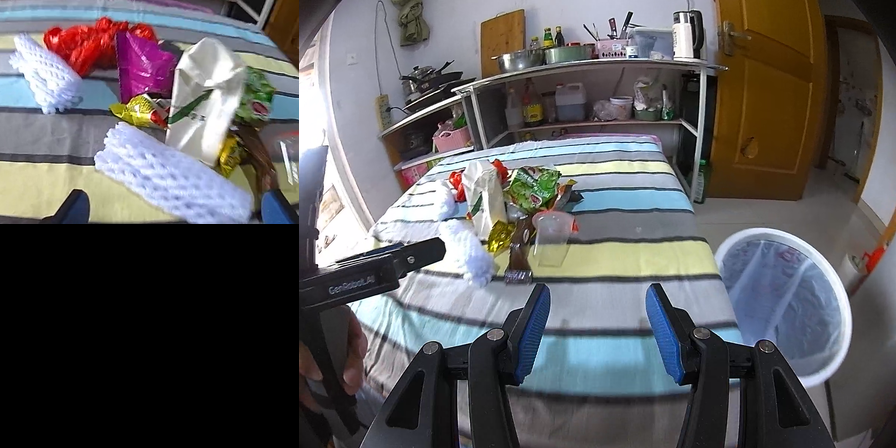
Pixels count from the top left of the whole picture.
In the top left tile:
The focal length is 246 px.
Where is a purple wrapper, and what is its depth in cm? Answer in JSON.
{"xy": [142, 66], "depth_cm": 19.3}
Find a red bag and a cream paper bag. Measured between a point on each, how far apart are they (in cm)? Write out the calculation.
Red bag: at (86, 42), depth ≈ 22.6 cm
Cream paper bag: at (206, 98), depth ≈ 17.1 cm
Difference across the image ≈ 12.8 cm
Depth difference = 22.6 − 17.1 = 5.5 cm
Distance = √(difference across the image² + depth difference²) = √(12.8² + 5.5²) = 13.9 cm
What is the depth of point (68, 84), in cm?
18.5
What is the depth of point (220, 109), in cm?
16.8
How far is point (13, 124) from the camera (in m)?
0.175
